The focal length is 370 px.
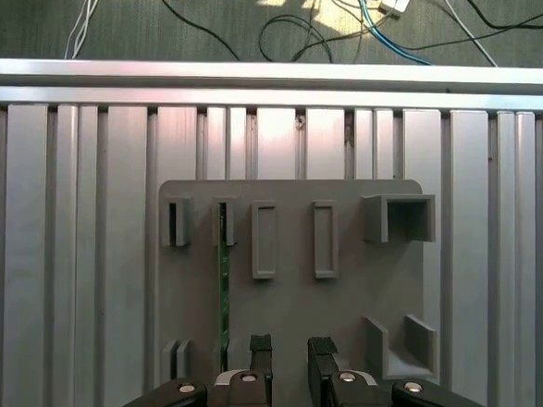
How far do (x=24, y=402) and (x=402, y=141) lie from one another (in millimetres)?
366

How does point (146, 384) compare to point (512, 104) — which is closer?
point (146, 384)

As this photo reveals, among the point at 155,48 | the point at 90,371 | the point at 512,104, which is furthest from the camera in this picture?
the point at 155,48

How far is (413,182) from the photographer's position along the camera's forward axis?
29.3 centimetres

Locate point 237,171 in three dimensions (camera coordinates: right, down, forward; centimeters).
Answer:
(-2.7, -2.5, 29.3)

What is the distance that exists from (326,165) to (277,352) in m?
0.152

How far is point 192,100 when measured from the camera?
29.5 cm

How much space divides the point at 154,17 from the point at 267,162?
3.528 ft

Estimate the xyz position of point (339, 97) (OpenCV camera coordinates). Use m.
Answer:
(0.055, -0.086, 0.299)

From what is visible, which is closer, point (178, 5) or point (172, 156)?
point (172, 156)

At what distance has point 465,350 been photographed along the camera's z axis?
0.293m

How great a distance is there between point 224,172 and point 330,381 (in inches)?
8.05

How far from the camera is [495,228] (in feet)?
0.983

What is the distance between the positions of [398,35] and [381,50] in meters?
0.073

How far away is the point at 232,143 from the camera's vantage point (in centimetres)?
29.4

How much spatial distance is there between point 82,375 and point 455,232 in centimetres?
31.9

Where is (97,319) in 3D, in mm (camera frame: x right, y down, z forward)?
(-139, 92, 286)

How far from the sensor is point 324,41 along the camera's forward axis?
45.60 inches

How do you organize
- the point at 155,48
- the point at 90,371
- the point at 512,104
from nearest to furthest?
the point at 90,371 < the point at 512,104 < the point at 155,48

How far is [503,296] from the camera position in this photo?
297 mm

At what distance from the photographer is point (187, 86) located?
0.299 meters

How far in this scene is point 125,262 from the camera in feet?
0.941

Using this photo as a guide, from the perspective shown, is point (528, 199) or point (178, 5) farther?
point (178, 5)
